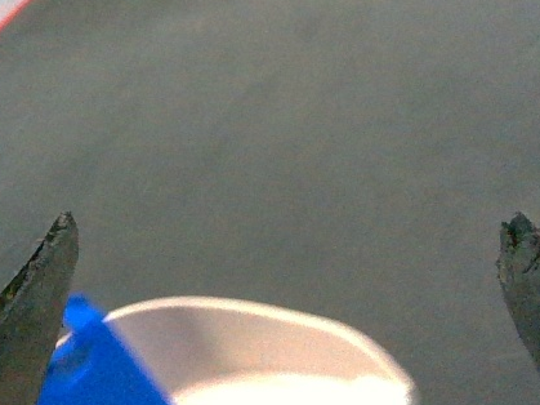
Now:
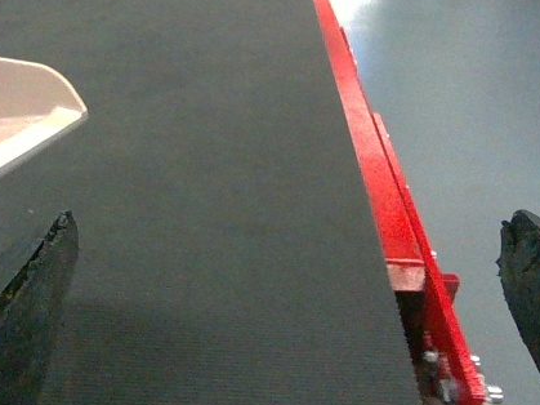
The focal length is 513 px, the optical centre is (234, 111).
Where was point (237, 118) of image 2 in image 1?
out of view
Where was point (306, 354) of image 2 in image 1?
out of view
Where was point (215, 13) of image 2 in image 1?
[509, 16]
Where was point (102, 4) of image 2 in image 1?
[350, 31]
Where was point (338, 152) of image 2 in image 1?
out of view
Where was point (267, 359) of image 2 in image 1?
out of view
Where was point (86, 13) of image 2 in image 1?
[340, 50]
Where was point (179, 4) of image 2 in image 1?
[449, 11]
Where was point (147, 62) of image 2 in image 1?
[470, 122]
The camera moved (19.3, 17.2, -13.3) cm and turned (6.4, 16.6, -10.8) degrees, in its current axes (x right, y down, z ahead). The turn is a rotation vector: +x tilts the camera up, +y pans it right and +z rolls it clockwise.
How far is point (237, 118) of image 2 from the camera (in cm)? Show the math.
In image 1: out of view, so can't triangulate
Depth by eye: about 56.9 cm
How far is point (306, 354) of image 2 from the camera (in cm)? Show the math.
In image 1: out of view, so can't triangulate
Depth by eye: about 31.5 cm
